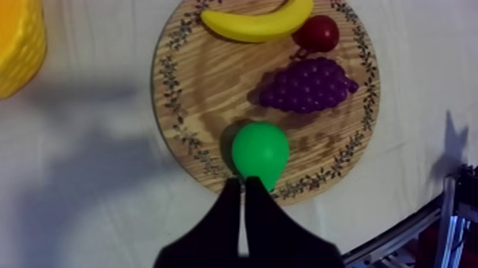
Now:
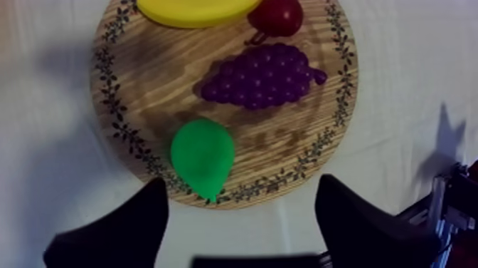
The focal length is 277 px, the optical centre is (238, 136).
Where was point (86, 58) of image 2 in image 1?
[147, 63]
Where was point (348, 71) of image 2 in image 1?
[372, 83]
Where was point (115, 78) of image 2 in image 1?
[178, 83]
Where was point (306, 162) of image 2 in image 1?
[342, 162]
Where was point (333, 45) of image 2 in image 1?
[360, 61]
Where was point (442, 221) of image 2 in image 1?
[455, 217]
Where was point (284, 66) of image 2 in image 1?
[328, 76]
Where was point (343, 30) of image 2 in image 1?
[366, 47]
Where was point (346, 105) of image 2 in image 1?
[371, 111]
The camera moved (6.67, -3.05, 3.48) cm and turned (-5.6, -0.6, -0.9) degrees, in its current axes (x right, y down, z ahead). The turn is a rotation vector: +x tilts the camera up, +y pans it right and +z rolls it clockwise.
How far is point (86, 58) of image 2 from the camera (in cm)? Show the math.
Same point in image 1: (147, 63)
Lens distortion: too large to triangulate
Depth ~ 26.6 cm
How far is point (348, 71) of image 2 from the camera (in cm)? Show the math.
Same point in image 1: (372, 83)
Lens distortion: too large to triangulate
Depth ~ 33.9 cm
